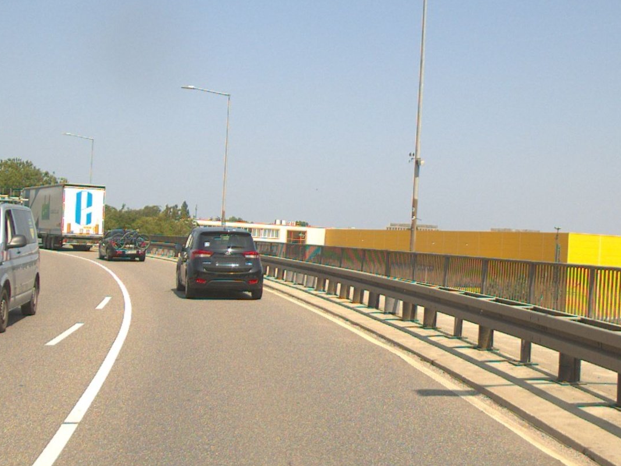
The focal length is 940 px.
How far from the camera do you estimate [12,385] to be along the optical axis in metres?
8.99

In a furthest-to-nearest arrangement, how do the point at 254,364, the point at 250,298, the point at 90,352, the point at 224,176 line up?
1. the point at 224,176
2. the point at 250,298
3. the point at 90,352
4. the point at 254,364

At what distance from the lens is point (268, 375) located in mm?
9799

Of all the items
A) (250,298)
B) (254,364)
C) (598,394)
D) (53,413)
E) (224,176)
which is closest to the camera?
(53,413)

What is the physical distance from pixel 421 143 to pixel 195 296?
8644mm

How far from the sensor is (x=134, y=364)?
10401mm

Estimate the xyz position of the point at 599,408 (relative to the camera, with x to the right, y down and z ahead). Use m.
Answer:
(2.34, 1.36, 7.64)

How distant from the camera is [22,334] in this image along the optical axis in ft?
44.9

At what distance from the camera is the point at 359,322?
15.8 m

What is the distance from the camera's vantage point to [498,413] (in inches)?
308

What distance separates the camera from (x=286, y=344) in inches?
494

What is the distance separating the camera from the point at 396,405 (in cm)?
820

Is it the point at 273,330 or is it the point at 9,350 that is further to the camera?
the point at 273,330

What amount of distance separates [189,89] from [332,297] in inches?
1242

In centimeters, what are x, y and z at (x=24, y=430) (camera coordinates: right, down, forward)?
(-212, 139, 694)

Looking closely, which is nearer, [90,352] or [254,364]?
[254,364]

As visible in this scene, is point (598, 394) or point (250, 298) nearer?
point (598, 394)

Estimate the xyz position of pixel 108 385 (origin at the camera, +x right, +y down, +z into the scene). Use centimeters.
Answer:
(-193, 140, 899)

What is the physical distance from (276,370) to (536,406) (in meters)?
3.25

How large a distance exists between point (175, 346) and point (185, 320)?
11.7ft

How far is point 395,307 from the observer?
17080mm

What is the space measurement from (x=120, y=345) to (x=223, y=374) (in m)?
2.95

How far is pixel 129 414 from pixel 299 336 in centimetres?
607
